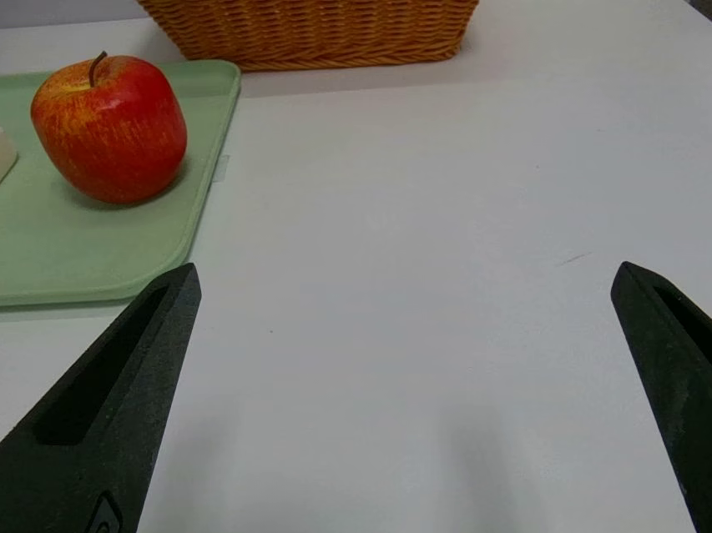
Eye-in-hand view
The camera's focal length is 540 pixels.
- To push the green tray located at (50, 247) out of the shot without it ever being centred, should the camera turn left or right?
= right
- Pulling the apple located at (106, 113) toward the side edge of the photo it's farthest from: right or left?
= right
